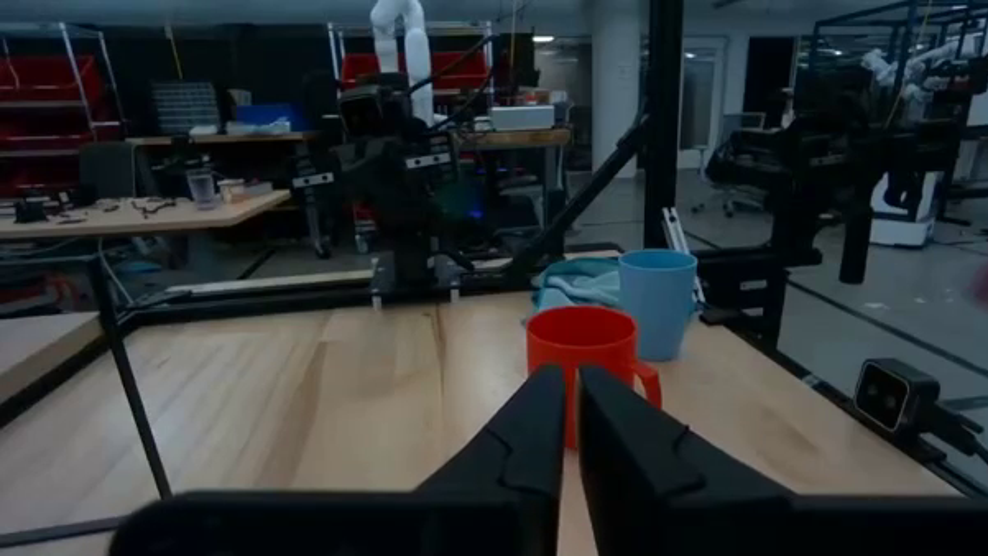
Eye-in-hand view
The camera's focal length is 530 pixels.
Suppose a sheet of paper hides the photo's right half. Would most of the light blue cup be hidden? yes
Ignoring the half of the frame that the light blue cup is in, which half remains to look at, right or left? left
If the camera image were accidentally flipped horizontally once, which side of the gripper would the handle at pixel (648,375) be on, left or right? left
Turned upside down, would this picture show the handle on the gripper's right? no
